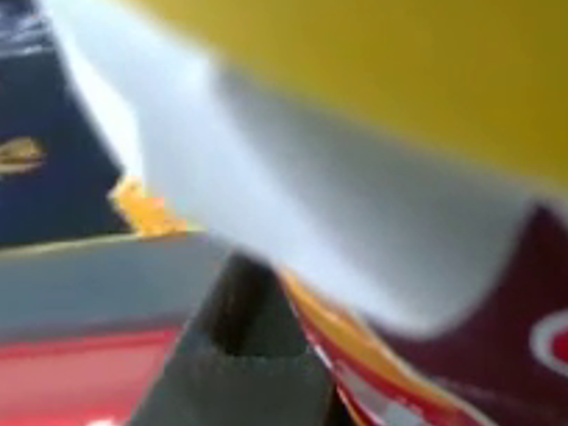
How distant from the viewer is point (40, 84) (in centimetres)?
38.0

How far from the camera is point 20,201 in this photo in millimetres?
420

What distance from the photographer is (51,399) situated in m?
0.42

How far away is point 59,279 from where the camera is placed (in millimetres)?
427

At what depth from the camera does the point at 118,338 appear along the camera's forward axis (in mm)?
406

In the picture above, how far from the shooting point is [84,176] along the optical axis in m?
0.41
